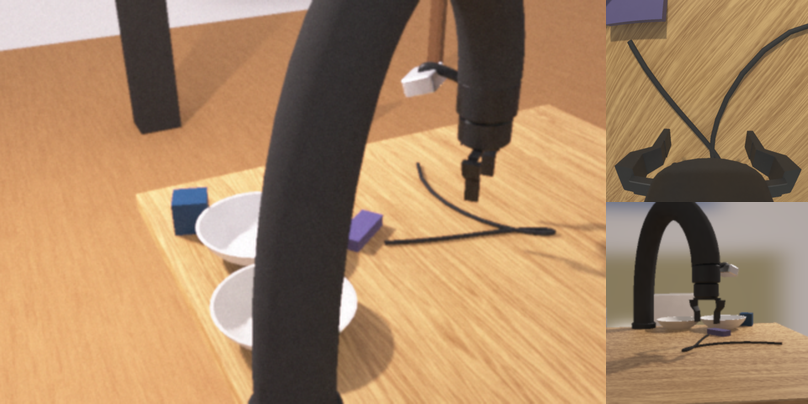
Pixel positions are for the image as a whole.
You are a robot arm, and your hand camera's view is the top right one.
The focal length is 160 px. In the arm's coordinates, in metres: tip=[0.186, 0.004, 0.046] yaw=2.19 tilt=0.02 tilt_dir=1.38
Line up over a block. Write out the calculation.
Block: pixel (634, 11)
Going straight down, the gripper lands at: (707, 113)
Offset right in the image ~ -0.085 m
Offset up in the image ~ 0.124 m
Image right, in the arm's axes = (cos(yaw), sin(yaw)) = (cos(2.19), sin(2.19)) = (-0.580, 0.814)
Image up, in the arm's axes = (-sin(yaw), cos(yaw)) = (-0.814, -0.580)
Move = offset right * image right + offset up * image up = -0.085 * (-0.580, 0.814) + 0.124 * (-0.814, -0.580) = (-0.052, -0.141) m
Target = tip + move = (0.186, 0.004) + (-0.052, -0.141) = (0.134, -0.137) m
Distance to move = sqrt((-0.052)**2 + (-0.141)**2) = 0.150 m
Lined up before the move (within 0.02 m)? 0.150 >= 0.02, so no
